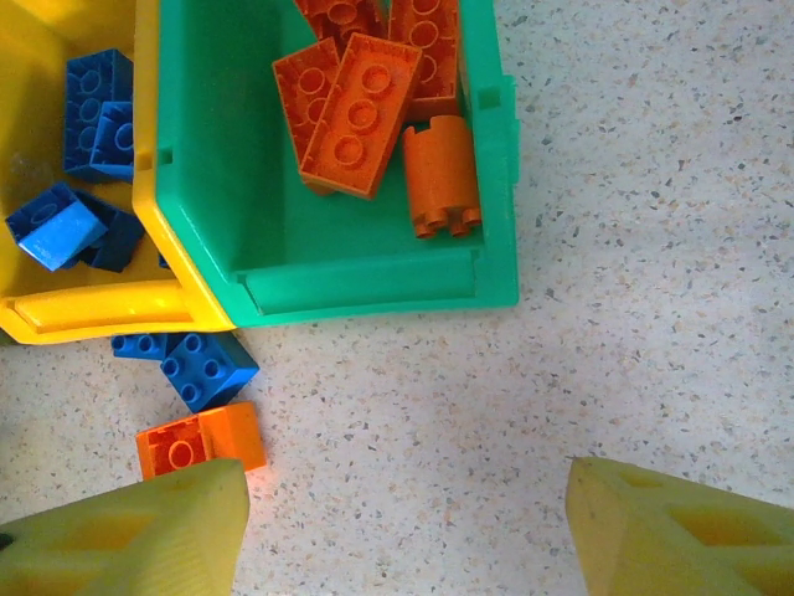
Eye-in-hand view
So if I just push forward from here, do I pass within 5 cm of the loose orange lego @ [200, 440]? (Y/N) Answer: N
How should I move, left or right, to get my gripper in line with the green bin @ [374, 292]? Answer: Looks like left.
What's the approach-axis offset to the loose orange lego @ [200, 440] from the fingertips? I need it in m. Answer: Around 0.102 m forward.
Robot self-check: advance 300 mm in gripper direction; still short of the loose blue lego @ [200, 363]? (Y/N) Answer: N
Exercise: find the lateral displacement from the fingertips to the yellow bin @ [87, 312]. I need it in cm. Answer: From here, 14.5 cm left.
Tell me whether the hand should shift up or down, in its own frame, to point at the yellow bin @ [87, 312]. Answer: The gripper should go down.
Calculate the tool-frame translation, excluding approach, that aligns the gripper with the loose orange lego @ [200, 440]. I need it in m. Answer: Go 0.093 m left and 0.082 m down.
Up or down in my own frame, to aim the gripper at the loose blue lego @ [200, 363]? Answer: Shift down.
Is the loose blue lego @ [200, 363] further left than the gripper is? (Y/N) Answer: Y
